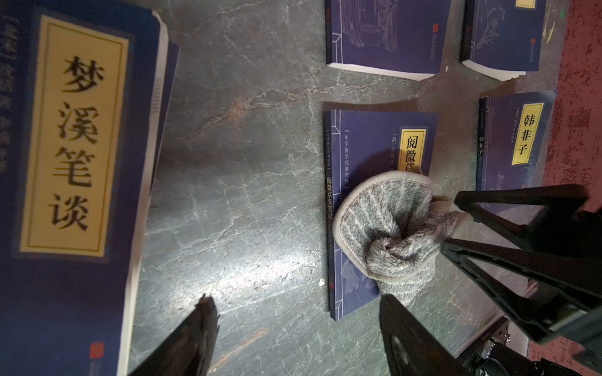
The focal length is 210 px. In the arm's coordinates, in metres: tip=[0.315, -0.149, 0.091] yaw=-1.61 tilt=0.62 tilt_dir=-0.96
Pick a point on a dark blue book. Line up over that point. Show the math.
Dark blue book: at (502, 24)
Going straight down, the gripper lands at: (247, 245)
Offset right in the picture ≈ 0.348 m
Offset up in the picture ≈ 0.233 m
Picture right, in the arm's axes = (cos(yaw), sin(yaw)) = (cos(-1.61), sin(-1.61)) = (-0.039, -0.999)
Picture up, in the arm's axes = (-sin(yaw), cos(yaw)) = (0.999, -0.039)
Move = offset right × picture right + offset up × picture up = 0.348 × (-0.039, -0.999) + 0.233 × (0.999, -0.039) = (0.219, -0.357) m
Target = tip + move = (0.315, -0.149) + (0.219, -0.357) = (0.534, -0.506) m
Length of the move = √(0.219² + (-0.357)²) = 0.419 m
Already lined up (within 0.02 m)? 0.419 ≥ 0.02, so no
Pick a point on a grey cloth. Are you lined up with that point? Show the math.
Grey cloth: at (393, 223)
Going straight down, the gripper lands at: (247, 245)
Offset right in the picture ≈ 0.137 m
Offset up in the picture ≈ 0.003 m
Picture right, in the arm's axes = (cos(yaw), sin(yaw)) = (cos(-1.61), sin(-1.61)) = (-0.039, -0.999)
Picture up, in the arm's axes = (-sin(yaw), cos(yaw)) = (0.999, -0.039)
Move = offset right × picture right + offset up × picture up = 0.137 × (-0.039, -0.999) + 0.003 × (0.999, -0.039) = (-0.002, -0.137) m
Target = tip + move = (0.315, -0.149) + (-0.002, -0.137) = (0.313, -0.286) m
Length of the move = √((-0.002)² + (-0.137)²) = 0.137 m
Lined up (within 0.02 m)? 0.137 ≥ 0.02, so no
